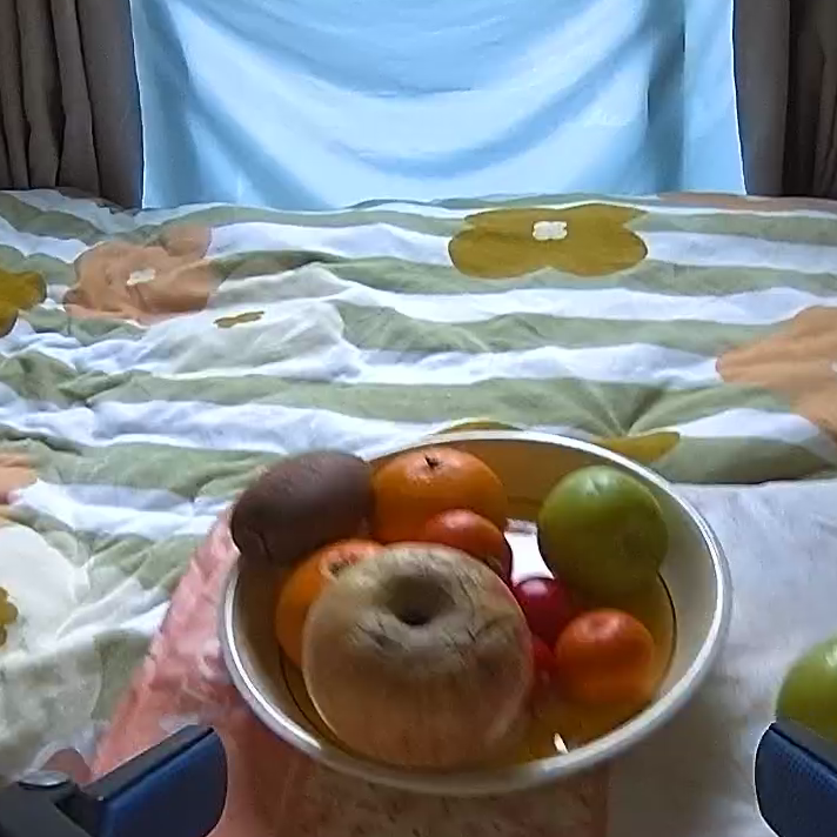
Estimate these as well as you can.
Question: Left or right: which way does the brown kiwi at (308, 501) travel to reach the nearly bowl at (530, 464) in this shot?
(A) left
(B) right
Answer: (B) right

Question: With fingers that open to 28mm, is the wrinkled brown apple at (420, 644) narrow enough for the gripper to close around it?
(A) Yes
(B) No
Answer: (B) No

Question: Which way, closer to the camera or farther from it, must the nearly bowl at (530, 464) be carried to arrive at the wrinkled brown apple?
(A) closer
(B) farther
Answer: (A) closer

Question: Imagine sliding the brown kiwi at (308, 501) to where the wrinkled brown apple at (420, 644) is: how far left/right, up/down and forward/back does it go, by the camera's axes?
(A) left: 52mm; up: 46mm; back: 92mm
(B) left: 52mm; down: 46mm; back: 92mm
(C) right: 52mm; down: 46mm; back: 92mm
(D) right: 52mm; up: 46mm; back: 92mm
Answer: (C) right: 52mm; down: 46mm; back: 92mm

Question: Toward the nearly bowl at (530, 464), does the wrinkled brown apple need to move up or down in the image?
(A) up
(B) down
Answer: (A) up

